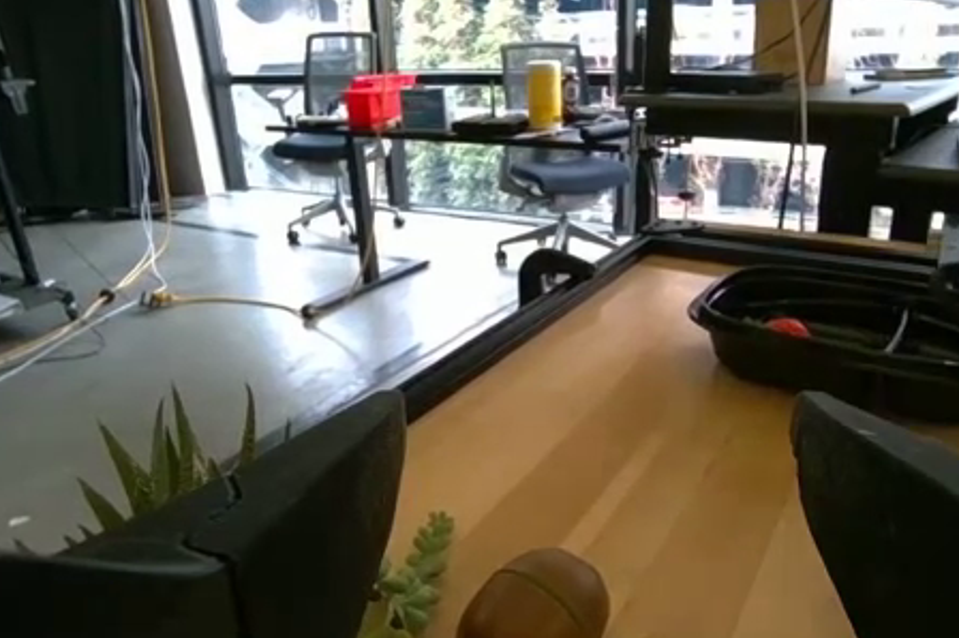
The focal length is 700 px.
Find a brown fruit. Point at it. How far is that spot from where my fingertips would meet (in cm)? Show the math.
Where the fingertips would meet: pixel (603, 425), depth ≈ 11.0 cm
Brown fruit: pixel (534, 615), depth ≈ 25.9 cm
Forward = object depth - fingertip depth = 25.9 - 11.0 = 14.9 cm
Right of the fingertips ≈ -1.2 cm
Down from the fingertips ≈ 9.8 cm
Straight-line distance = √(forward² + right² + down²) = √(14.9² + (-1.2)² + 9.8²) = 17.9 cm
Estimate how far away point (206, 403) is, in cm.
203.6
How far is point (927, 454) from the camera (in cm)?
8.1
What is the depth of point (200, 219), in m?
3.974
